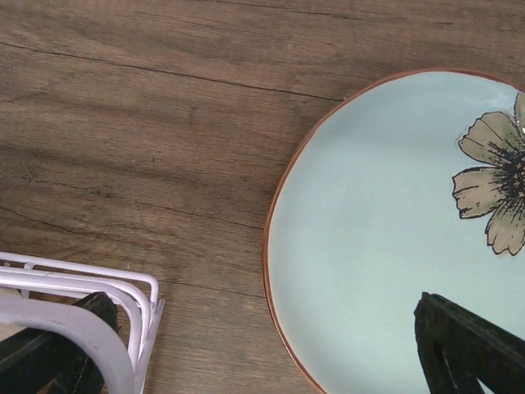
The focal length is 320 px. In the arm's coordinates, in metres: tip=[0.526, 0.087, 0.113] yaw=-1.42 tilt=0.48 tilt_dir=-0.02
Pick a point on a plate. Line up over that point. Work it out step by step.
Plate: pixel (398, 204)
Going straight down, the gripper lands at: (252, 262)
Gap right in the image ≈ 0.084 m
Gap up in the image ≈ 0.034 m
Image right, in the arm's axes = (cos(yaw), sin(yaw)) = (cos(-1.42), sin(-1.42)) = (0.150, -0.989)
Image up, in the arm's axes = (-sin(yaw), cos(yaw)) = (0.989, 0.150)
Move = gap right * image right + gap up * image up = 0.084 * (0.150, -0.989) + 0.034 * (0.989, 0.150) = (0.046, -0.078) m
New position = tip + move = (0.526, 0.087) + (0.046, -0.078) = (0.572, 0.009) m
Length of the move = sqrt(0.046^2 + (-0.078)^2) = 0.091 m
Lined up to begin with (within 0.02 m)? 0.091 >= 0.02, so no
